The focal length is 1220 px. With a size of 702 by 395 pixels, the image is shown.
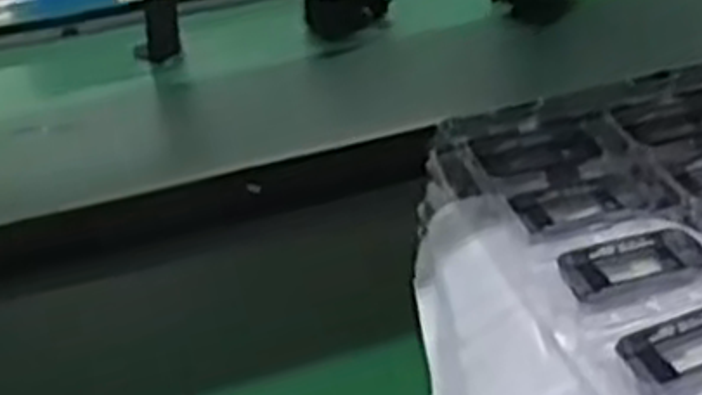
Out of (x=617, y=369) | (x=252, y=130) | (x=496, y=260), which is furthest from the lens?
(x=252, y=130)

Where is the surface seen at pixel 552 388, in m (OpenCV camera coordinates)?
(0.095, 0.090, 0.580)

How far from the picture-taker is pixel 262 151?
1.042 meters

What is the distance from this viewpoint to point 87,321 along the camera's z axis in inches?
32.80

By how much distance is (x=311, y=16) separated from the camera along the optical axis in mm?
1043

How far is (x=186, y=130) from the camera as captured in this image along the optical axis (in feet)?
3.332

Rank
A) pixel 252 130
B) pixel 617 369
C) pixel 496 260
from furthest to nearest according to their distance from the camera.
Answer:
pixel 252 130, pixel 496 260, pixel 617 369

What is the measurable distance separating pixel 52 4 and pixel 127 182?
8.45 inches

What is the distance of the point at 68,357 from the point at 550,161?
35.2 cm

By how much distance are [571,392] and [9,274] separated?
16.18 inches

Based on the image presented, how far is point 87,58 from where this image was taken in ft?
3.527

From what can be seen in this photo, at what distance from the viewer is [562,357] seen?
0.576m

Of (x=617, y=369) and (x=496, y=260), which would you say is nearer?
(x=617, y=369)

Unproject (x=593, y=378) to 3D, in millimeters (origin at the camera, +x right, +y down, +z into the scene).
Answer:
(110, 81, 554)

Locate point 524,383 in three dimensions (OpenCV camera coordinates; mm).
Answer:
(84, 89, 594)

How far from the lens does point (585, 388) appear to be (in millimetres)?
560

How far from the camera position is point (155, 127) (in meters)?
1.010

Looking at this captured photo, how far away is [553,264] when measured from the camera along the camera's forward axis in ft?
2.013

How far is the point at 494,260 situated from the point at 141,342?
0.307 meters

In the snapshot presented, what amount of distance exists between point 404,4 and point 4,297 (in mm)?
441

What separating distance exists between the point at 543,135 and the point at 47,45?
1.799 ft

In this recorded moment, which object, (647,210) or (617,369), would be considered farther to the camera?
(647,210)
